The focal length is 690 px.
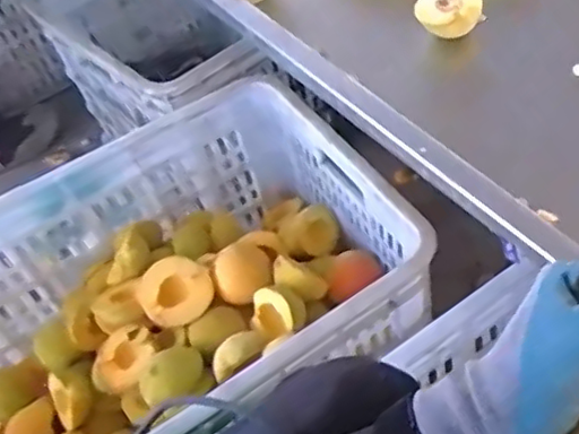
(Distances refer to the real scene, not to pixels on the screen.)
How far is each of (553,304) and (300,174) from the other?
626mm

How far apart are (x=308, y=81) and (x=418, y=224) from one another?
7.51 inches

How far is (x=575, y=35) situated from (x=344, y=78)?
22.4cm

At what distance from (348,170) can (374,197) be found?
4.6 centimetres

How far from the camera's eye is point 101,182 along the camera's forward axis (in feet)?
2.701

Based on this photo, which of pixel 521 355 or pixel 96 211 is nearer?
pixel 521 355

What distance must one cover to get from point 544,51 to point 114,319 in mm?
536

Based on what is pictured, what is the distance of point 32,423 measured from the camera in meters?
0.853

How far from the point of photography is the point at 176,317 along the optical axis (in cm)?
77.3

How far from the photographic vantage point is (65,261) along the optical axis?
0.875 metres

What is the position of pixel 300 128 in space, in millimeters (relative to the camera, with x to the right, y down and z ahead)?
(16, -103, 809)

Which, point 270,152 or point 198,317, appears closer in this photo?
point 198,317

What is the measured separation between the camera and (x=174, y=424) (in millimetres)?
589

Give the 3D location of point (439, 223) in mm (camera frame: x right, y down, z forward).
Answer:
(207, 9, 931)

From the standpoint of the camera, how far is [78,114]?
1.371m

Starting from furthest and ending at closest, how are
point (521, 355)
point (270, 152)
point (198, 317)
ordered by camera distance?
point (270, 152) → point (198, 317) → point (521, 355)

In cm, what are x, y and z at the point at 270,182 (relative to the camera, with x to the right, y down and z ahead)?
(-2.1, -5.1, 101.6)

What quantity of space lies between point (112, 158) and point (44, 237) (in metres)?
0.114

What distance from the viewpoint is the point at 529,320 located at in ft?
1.006

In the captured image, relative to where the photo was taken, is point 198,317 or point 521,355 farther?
point 198,317

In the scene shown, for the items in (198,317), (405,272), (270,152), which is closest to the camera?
(405,272)

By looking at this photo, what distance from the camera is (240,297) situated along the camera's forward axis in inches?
30.85

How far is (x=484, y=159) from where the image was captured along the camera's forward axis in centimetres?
52.5
